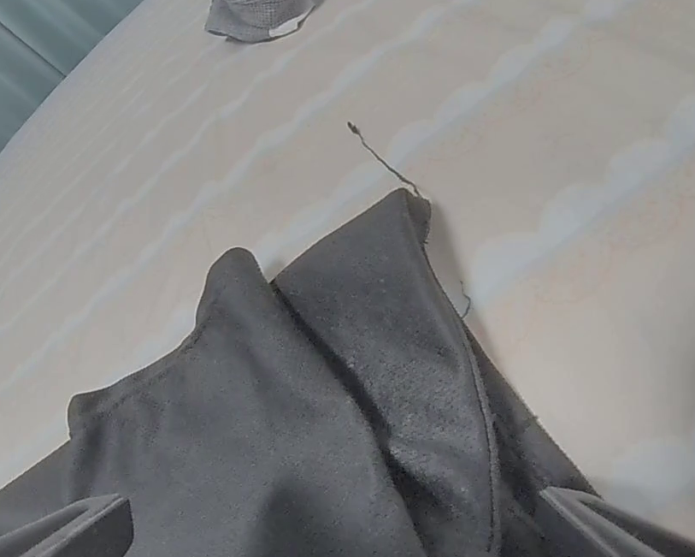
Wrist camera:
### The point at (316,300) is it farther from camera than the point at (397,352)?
yes

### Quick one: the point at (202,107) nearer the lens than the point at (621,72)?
no

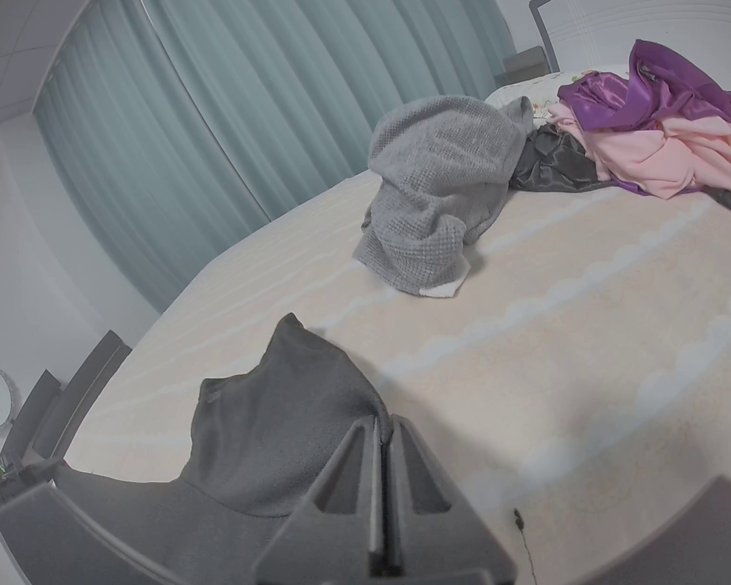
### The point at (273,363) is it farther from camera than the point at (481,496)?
yes

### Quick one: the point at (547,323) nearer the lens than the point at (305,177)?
yes

